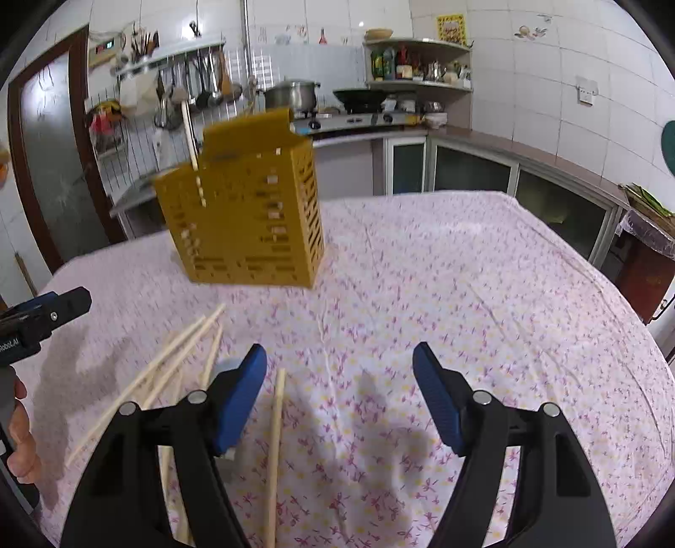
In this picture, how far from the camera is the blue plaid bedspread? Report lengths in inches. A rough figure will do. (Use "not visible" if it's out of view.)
not visible

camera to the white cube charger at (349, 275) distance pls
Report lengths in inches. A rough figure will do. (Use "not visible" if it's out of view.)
not visible

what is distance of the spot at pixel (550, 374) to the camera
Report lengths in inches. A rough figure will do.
5

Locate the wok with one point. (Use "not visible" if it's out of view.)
(361, 98)

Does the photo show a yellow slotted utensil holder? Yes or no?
Yes

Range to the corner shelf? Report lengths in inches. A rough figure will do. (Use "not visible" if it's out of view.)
50

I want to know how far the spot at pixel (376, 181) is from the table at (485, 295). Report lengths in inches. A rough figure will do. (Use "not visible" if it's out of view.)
46

